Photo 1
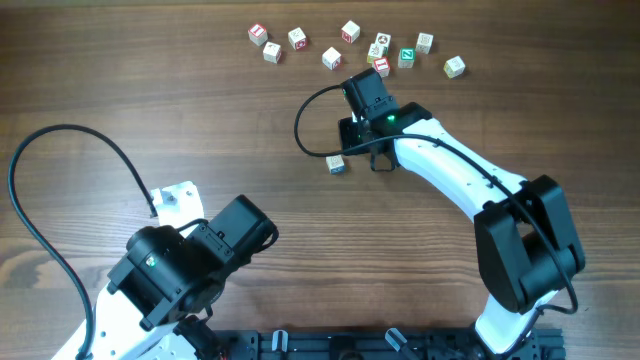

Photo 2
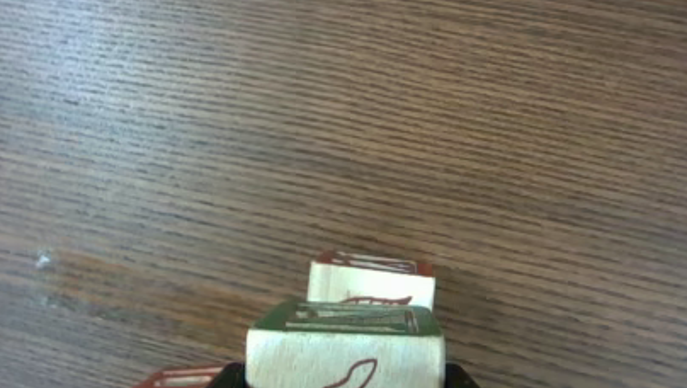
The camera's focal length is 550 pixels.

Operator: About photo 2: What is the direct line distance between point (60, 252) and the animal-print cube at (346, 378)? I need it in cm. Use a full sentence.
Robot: The 3D distance between point (60, 252) and the animal-print cube at (346, 378) comes to 12.5 cm.
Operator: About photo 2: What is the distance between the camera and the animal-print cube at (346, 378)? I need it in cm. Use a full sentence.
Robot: Along the camera's viewing axis, the animal-print cube at (346, 378) is 8.4 cm out.
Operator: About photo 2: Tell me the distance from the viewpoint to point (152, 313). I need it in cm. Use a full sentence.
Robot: In camera coordinates, point (152, 313) has a depth of 16.9 cm.
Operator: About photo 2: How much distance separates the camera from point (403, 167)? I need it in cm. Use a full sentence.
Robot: Relative to the camera, point (403, 167) sits at a depth of 16.0 cm.
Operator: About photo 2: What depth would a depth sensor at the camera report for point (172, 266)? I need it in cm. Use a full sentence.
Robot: Along the camera's viewing axis, point (172, 266) is 16.8 cm out.
